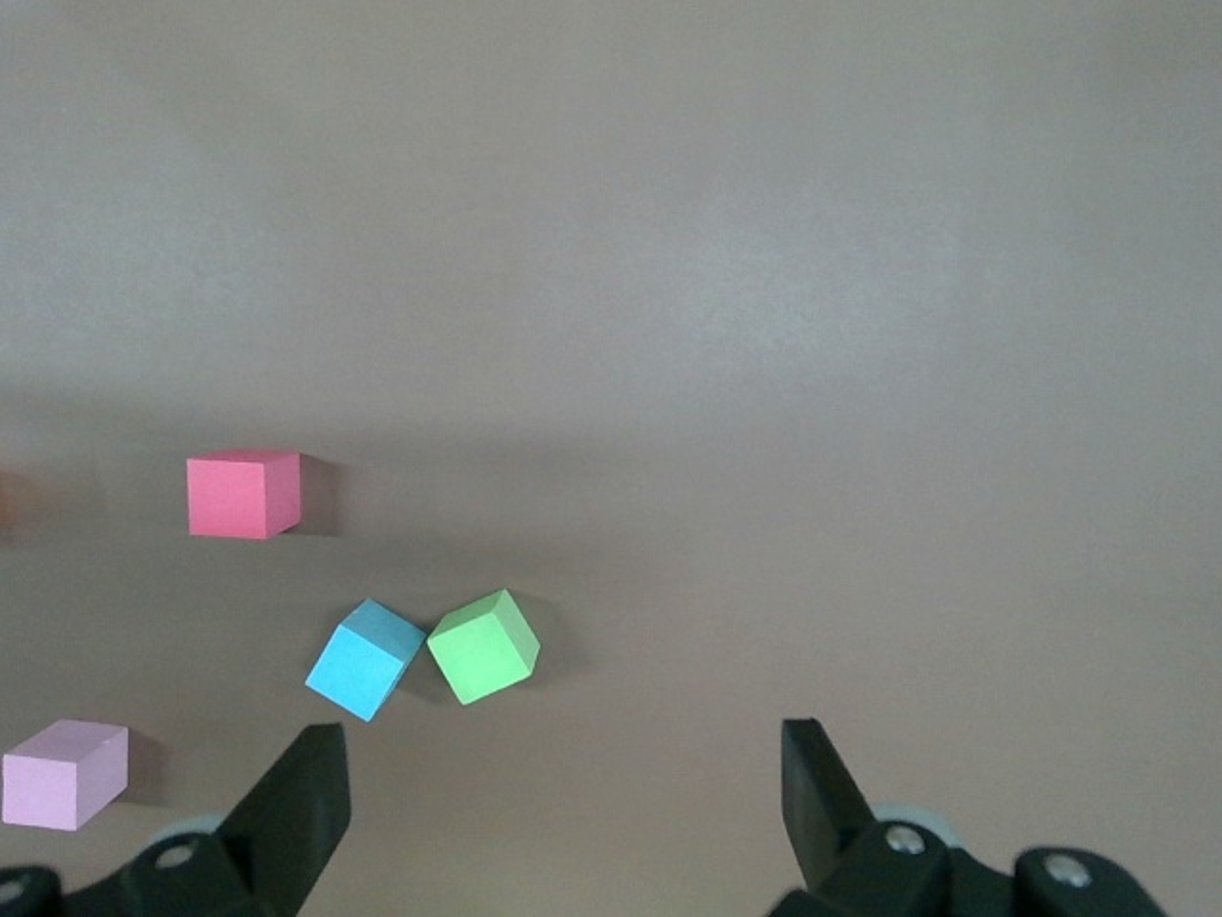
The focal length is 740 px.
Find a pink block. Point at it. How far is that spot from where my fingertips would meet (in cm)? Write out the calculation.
Where the fingertips would meet: at (566, 730), depth ≈ 16.4 cm
Pink block: at (65, 772), depth ≈ 58.3 cm
Ahead = object depth - fingertip depth = 58.3 - 16.4 = 41.9 cm
Right of the fingertips ≈ -42.7 cm
Down from the fingertips ≈ 18.8 cm
Straight-line distance = sqrt(ahead^2 + right^2 + down^2) = sqrt(41.9^2 + (-42.7)^2 + 18.8^2) = 62.7 cm
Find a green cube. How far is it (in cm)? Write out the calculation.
Pixel: (485, 648)
Edges: (441, 668), (527, 626)
Size in the image = sqrt((527 - 441)^2 + (668 - 626)^2) = 96 px
Actual size ≈ 7.4 cm
Distance = focal length * actual size / size in the image = 740 * 7.4 / 96 = 57.0 cm
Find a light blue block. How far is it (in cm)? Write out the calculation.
Pixel: (371, 648)
Edges: (336, 704), (393, 613)
Size in the image = sqrt((393 - 336)^2 + (704 - 613)^2) = 107 px
Actual size ≈ 8.1 cm
Distance = focal length * actual size / size in the image = 740 * 8.1 / 107 = 56.0 cm
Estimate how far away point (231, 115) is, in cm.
57.1
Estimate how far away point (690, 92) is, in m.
0.558
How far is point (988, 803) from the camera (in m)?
0.630
